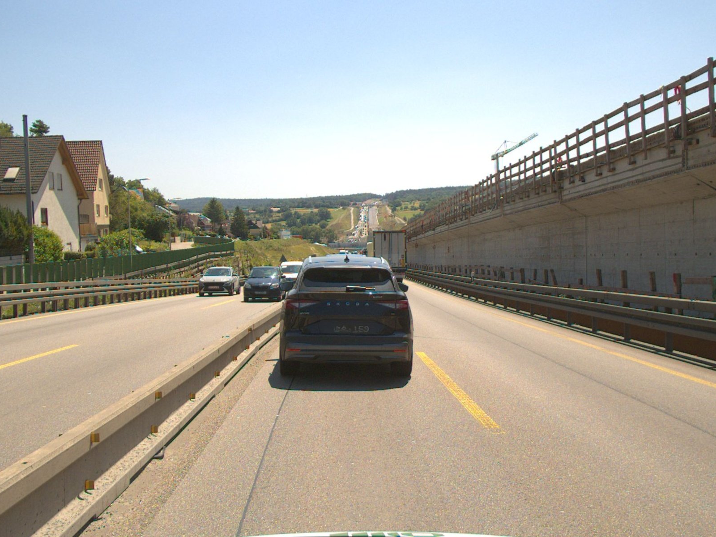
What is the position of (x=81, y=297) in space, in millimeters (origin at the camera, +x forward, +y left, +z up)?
(25559, 9833, -983)

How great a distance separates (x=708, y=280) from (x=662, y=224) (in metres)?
6.07

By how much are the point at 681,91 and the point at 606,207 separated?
7.90m

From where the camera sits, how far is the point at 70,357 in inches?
472

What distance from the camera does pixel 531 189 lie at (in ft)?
106

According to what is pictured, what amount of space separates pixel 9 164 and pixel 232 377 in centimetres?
5256

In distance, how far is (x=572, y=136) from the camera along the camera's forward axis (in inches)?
1034

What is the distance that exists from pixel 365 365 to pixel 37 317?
14869mm

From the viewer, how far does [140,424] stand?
5553 mm

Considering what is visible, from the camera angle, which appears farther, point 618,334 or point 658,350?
point 618,334

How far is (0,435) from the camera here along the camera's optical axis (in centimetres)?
640

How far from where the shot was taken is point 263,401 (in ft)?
26.7

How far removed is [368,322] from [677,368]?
5.11 metres

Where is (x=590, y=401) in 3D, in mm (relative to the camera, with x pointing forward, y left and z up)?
(8145, -2607, -1419)

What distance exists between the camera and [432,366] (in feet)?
36.1

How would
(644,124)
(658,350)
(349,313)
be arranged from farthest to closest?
(644,124) → (658,350) → (349,313)

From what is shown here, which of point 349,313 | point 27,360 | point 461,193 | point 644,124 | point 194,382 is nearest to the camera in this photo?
point 194,382

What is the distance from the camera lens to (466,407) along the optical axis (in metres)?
7.82

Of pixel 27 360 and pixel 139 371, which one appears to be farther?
pixel 27 360

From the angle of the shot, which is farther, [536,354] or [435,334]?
[435,334]

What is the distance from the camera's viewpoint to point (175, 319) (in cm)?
2034

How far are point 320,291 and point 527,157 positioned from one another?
83.4 ft

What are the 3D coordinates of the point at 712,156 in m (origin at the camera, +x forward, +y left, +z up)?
(17.01, -8.29, 2.50)
